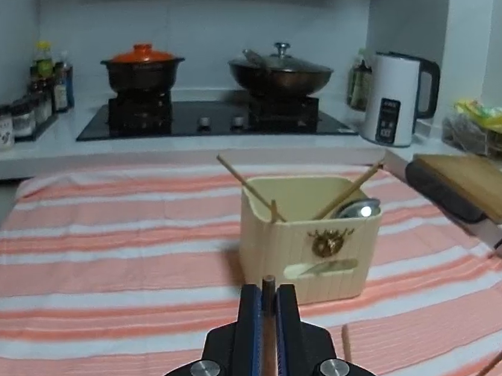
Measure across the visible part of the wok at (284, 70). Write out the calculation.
True size ≈ 29.6 cm
Opposite edges: (231, 70), (332, 70)
Size in pixels = 332 - 231 = 101 px
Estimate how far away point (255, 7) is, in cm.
123.3
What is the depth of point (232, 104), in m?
1.25
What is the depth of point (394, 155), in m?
0.89
